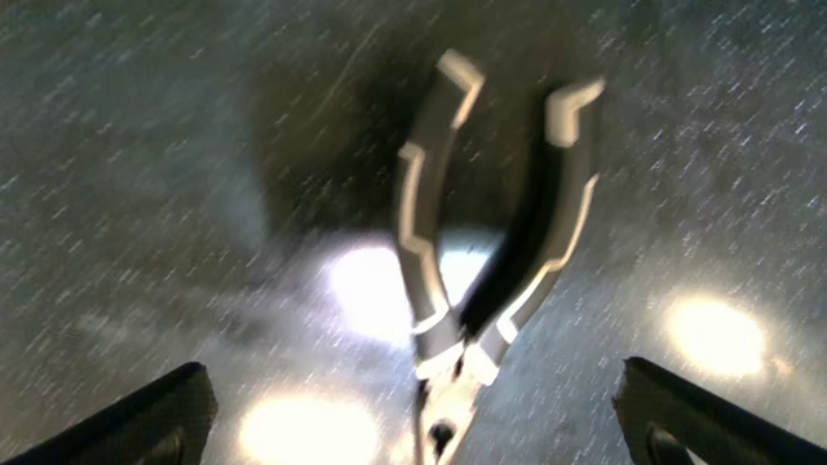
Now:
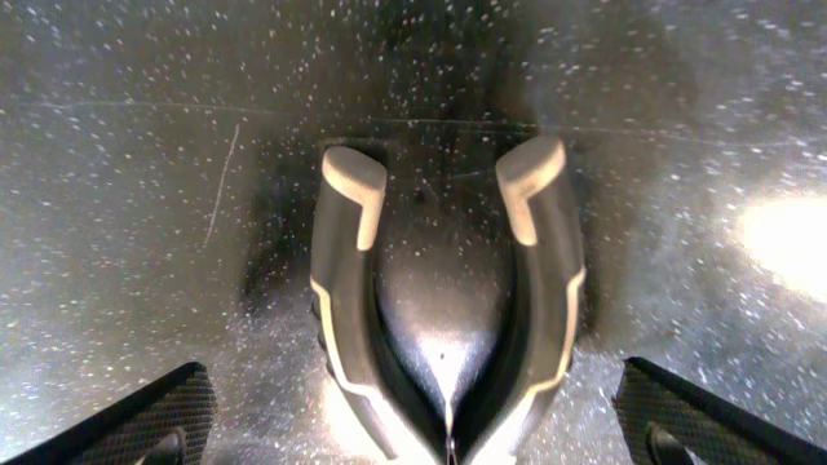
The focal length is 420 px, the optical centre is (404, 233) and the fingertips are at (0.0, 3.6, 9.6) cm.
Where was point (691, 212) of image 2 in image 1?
[661, 165]
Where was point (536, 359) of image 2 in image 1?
[555, 238]
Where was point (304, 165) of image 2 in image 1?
[414, 67]
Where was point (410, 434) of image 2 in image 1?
[441, 301]
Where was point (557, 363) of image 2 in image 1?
[568, 243]
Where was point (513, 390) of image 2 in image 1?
[530, 268]
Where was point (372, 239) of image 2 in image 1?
[463, 122]
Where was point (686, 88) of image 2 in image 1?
[672, 75]
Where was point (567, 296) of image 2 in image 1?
[584, 192]
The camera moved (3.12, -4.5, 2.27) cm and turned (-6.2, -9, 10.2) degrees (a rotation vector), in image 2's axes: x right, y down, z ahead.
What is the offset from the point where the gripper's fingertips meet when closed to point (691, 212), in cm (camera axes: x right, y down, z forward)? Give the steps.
In image 1: (661, 165)
Lens distortion: small
Without the rotation = (661, 165) rotated by (6.2, 9, -10.2) degrees = (749, 48)
Disparity in y = 48 - 212 = -164 px
Pixels from centre = 48 - 233 = -185 px
Depth = (focal length * move down - pixels from centre * move ahead) / disparity = (420 * (-4.5) - (-185) * 2.27) / (-164) = (-1890 - (-419.95)) / (-164) = -1470.05 / (-164) = 9.0 cm
Right of the camera = (x - centre x) * depth / focal length = (691 - 404) * 9.0 / 420 = 6.2 cm
Down from the camera = (y - centre y) * depth / focal length = (212 - 233) * 9.0 / 420 = -0.5 cm
From the fingertips = (right, down, depth) - fingertips = (6.2, -0.5, 9.0) - (0.0, 3.6, 9.6) = (6.2, -4.1, -0.6) cm
Between the fingers? no
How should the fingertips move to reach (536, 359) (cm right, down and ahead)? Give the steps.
In image 1: (555, 238)
Lens distortion: small
Without the rotation = (555, 238) rotated by (6.2, 9, -10.2) degrees = (630, 156)
Disparity in y = 156 - 359 = -203 px
Pixels from centre = 156 - 233 = -77 px
Depth = (focal length * move down - pixels from centre * move ahead) / disparity = (420 * (-4.5) - (-77) * 2.27) / (-203) = (-1890 - (-174.79)) / (-203) = -1715.21 / (-203) = 8.4 cm
Right of the camera = (x - centre x) * depth / focal length = (536 - 404) * 8.4 / 420 = 2.6 cm
Down from the camera = (y - centre y) * depth / focal length = (359 - 233) * 8.4 / 420 = 2.5 cm
From the fingertips = (right, down, depth) - fingertips = (2.6, 2.5, 8.4) - (0.0, 3.6, 9.6) = (2.6, -1.1, -1.2) cm
Between the fingers? maybe
